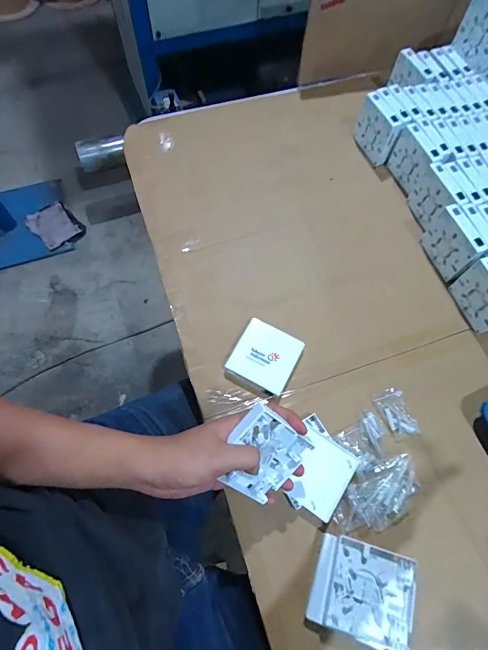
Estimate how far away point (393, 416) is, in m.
0.507
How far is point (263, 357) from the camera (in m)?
0.521
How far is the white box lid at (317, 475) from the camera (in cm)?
46.6
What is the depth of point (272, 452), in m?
0.382
